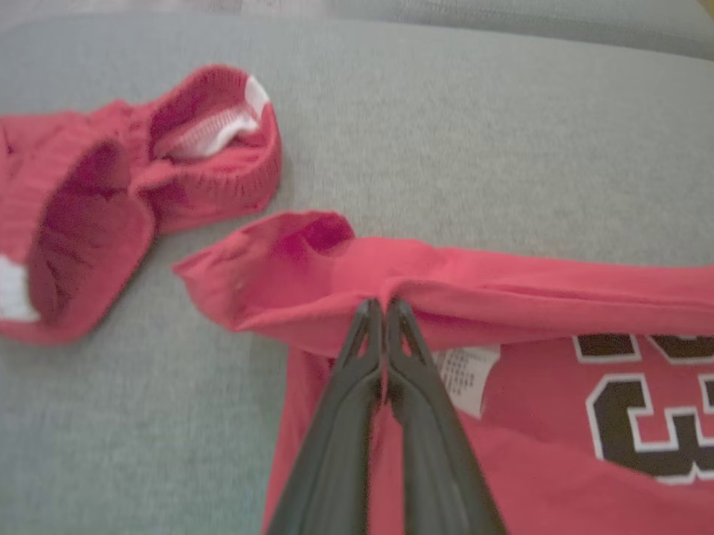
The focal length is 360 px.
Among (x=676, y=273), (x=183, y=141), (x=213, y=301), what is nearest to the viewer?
(x=213, y=301)

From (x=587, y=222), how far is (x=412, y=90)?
0.460 feet

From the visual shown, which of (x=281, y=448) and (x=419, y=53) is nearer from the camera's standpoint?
(x=281, y=448)

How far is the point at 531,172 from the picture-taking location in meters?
0.204

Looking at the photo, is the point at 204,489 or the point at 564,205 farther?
the point at 564,205

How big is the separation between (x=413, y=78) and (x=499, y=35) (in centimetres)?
12.4

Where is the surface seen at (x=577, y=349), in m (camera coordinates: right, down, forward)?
(0.095, 0.035, 0.147)

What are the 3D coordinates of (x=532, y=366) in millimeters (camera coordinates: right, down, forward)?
(73, 41, 144)

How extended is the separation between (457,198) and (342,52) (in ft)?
0.517

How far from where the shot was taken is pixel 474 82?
0.834 feet

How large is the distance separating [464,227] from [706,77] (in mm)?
331

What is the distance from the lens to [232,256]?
0.414 ft

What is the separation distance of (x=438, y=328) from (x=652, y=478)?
0.101 m

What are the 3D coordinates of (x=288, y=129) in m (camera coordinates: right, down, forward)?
(-0.038, -0.079, 0.213)

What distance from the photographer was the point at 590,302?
0.125 metres

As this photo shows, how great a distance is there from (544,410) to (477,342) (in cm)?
4.2

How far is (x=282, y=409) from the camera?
0.136 meters

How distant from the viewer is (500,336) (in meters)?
0.132

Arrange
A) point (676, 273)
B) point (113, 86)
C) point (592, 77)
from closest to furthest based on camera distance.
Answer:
1. point (676, 273)
2. point (113, 86)
3. point (592, 77)

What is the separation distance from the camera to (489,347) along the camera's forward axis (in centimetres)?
14.8

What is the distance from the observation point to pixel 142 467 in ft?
0.414

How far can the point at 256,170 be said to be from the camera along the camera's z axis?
0.164m
